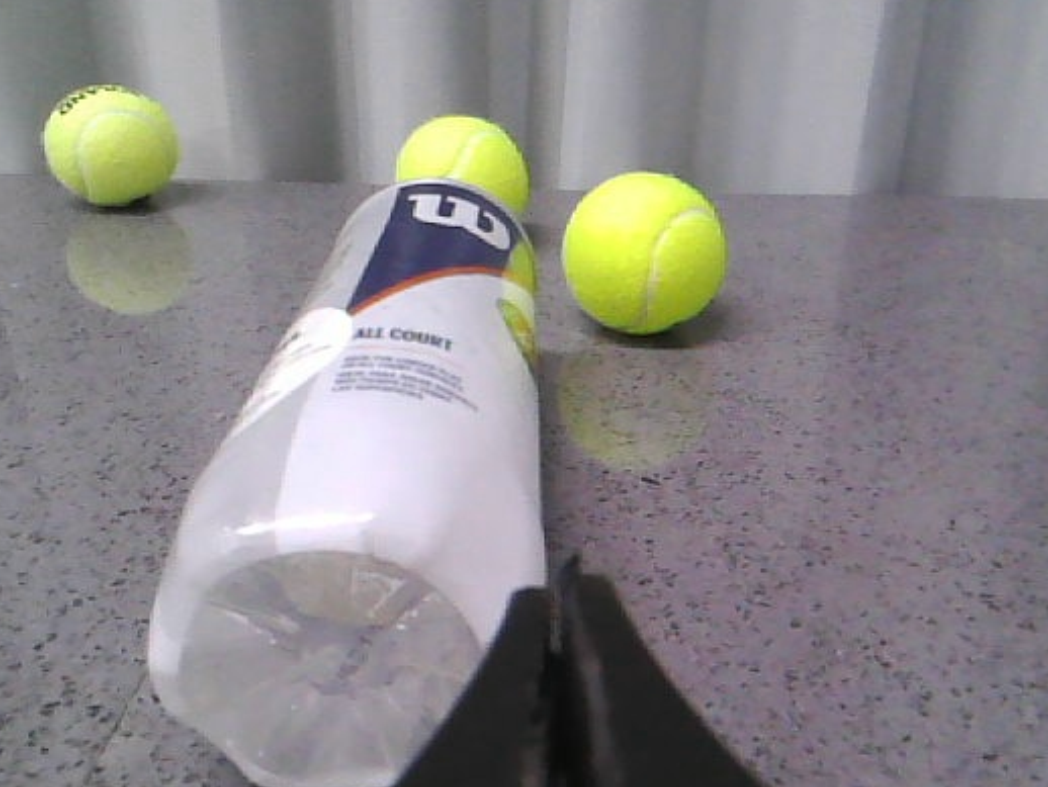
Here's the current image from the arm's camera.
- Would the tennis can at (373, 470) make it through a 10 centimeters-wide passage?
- yes
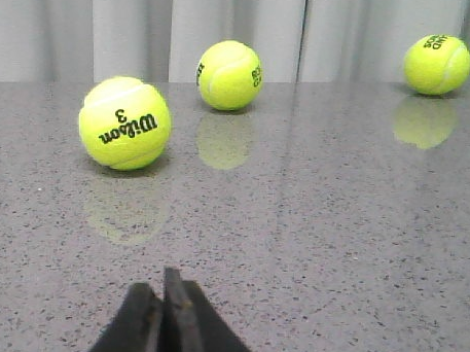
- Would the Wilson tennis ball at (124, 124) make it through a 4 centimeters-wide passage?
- no
